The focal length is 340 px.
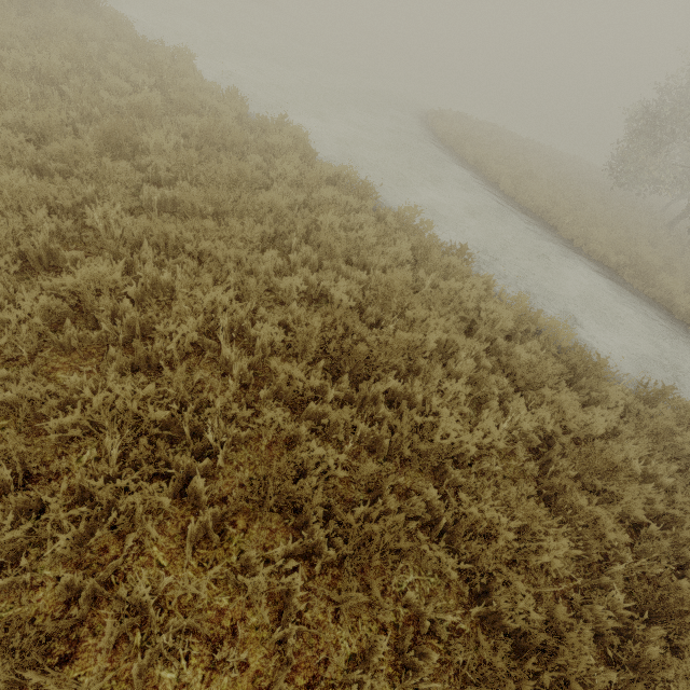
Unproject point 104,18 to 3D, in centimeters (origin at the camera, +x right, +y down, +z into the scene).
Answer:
(-721, -976, 1033)

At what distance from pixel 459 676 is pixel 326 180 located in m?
8.76

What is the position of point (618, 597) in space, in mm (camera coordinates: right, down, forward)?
(2564, 2372, 3236)

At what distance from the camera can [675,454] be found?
5316mm

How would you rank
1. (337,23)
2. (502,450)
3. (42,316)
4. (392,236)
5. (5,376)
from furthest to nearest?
(337,23)
(392,236)
(502,450)
(42,316)
(5,376)

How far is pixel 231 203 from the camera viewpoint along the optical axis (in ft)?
18.6

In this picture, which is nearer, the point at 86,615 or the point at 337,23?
the point at 86,615

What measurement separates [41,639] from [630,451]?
642cm

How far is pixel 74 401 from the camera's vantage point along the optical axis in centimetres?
298

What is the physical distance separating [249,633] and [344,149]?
41.6 ft

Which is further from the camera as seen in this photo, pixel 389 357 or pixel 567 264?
pixel 567 264

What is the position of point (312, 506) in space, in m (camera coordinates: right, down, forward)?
(-0.26, 1.30, 2.78)

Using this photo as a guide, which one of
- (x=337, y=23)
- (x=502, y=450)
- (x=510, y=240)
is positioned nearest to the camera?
(x=502, y=450)

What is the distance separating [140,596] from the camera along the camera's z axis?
2166 millimetres

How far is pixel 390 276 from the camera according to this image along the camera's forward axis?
5.54 m

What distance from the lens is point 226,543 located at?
2.73 metres

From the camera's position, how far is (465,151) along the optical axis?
1688 cm

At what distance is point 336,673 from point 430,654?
69cm

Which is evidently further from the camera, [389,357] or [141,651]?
[389,357]

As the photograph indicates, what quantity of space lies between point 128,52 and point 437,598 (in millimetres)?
13668

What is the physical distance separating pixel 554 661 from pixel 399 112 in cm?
2319

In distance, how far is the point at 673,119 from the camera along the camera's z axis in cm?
1684
